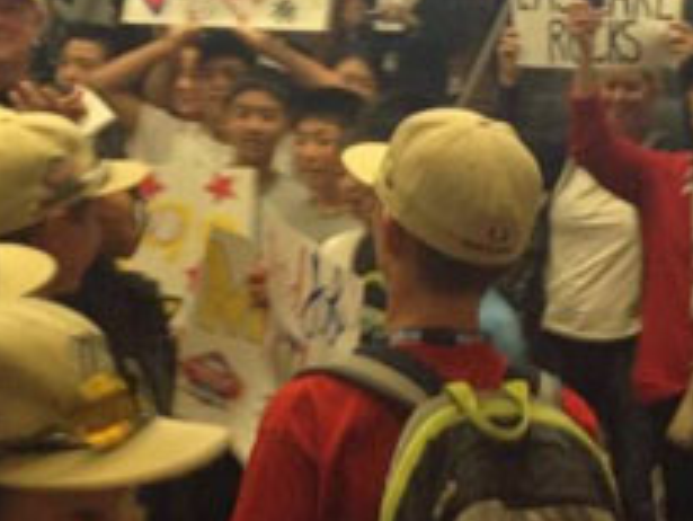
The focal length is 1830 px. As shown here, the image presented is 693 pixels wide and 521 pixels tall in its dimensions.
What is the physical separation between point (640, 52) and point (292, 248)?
2372 millimetres

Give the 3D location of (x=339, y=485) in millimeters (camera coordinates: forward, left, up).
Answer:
(2339, 9, -283)

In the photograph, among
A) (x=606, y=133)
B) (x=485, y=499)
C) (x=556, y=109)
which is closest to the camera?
(x=485, y=499)

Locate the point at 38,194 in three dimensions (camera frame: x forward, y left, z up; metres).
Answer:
(2.94, 0.49, 0.11)

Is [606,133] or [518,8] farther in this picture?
[518,8]

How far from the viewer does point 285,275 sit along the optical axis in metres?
3.67

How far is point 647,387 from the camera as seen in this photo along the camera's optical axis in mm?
5134

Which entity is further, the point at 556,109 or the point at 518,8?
the point at 556,109

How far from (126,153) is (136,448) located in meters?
3.07

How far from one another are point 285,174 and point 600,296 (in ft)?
4.97

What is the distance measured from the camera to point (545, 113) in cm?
976

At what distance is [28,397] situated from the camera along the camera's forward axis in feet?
5.85

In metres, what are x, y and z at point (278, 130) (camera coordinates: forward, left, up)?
(4.80, 0.18, 0.34)

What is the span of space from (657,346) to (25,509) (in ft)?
11.7

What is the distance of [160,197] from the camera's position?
446 centimetres

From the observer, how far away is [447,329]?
8.11 feet

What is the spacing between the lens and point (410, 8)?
26.6 ft

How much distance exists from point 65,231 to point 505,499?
1.08m

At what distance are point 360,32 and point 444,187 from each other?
5.74m

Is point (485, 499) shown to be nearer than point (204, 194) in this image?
Yes

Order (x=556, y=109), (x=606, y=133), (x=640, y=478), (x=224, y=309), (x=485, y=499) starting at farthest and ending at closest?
1. (x=556, y=109)
2. (x=640, y=478)
3. (x=606, y=133)
4. (x=224, y=309)
5. (x=485, y=499)

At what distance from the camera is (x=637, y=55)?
5.72m

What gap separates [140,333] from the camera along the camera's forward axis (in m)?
3.56
